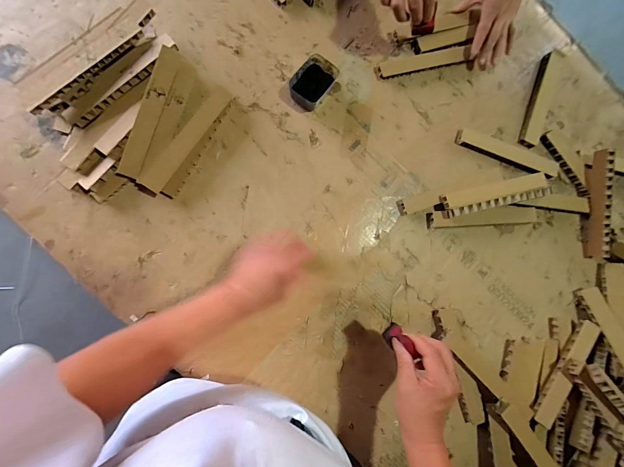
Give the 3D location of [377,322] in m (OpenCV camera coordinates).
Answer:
(0.114, 0.155, 0.542)

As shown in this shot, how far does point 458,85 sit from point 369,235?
34.4cm

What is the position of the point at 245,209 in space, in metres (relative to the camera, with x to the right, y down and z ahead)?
(-0.115, -0.041, 0.536)

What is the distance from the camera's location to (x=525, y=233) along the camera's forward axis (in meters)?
0.587

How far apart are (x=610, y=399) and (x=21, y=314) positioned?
1.633 metres

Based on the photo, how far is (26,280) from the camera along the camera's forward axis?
43.49 inches

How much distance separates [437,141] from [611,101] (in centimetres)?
39.0

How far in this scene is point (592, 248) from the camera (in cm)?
59.8

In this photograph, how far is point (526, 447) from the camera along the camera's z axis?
509 mm

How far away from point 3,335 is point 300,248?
4.306 feet

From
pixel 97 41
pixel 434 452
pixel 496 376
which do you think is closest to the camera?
pixel 434 452

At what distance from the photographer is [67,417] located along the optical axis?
0.231 meters

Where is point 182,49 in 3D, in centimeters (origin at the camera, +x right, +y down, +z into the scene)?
(-22.3, -31.8, 53.8)

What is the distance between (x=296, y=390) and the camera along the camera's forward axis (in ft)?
1.711

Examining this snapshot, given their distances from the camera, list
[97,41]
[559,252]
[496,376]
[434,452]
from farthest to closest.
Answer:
[559,252]
[496,376]
[97,41]
[434,452]

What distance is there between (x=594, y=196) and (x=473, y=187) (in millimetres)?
239

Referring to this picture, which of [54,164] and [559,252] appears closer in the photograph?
[54,164]

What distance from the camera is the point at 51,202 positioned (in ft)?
1.644

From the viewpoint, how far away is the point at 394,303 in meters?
0.553

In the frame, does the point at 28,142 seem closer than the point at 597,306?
Yes

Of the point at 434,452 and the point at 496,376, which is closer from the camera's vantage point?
the point at 434,452

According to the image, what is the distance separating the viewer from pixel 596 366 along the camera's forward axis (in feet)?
1.705

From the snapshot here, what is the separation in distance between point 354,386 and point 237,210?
0.364 m
